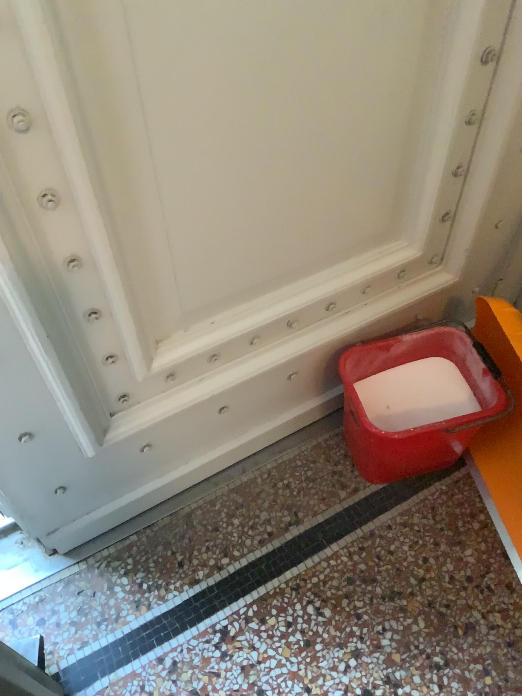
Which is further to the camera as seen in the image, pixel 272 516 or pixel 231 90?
pixel 272 516

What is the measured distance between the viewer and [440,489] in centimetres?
131

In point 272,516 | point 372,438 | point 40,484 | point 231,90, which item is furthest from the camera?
point 272,516

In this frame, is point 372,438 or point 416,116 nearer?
point 416,116

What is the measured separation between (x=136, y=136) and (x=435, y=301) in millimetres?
892

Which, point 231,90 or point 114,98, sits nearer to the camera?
point 114,98

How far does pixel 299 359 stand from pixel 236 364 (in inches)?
6.4

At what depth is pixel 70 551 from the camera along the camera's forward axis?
48.7 inches

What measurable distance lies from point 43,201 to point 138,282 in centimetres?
22

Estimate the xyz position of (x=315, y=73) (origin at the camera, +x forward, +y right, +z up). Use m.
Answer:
(0.79, 0.08, 0.36)

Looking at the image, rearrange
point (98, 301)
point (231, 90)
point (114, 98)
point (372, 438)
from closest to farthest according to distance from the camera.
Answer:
point (114, 98) → point (231, 90) → point (98, 301) → point (372, 438)

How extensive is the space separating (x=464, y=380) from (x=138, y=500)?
76 centimetres

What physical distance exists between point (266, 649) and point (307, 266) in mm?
734

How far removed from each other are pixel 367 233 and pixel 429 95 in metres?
0.26

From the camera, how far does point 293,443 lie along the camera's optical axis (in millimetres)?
1392

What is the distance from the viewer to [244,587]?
46.8 inches

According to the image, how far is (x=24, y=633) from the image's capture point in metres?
1.10

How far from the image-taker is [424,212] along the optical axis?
3.61ft

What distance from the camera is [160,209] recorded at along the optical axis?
82cm

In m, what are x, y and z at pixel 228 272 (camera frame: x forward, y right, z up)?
(0.97, -0.05, 0.12)

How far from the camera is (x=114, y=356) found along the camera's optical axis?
0.96m

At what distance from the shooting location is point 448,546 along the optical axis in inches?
48.1

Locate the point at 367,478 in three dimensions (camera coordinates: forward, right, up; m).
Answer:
(1.29, 0.24, -0.31)
